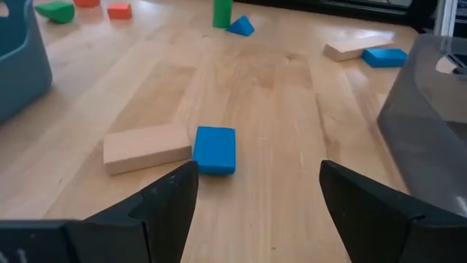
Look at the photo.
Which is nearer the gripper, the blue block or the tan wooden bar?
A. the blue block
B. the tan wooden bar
A. the blue block

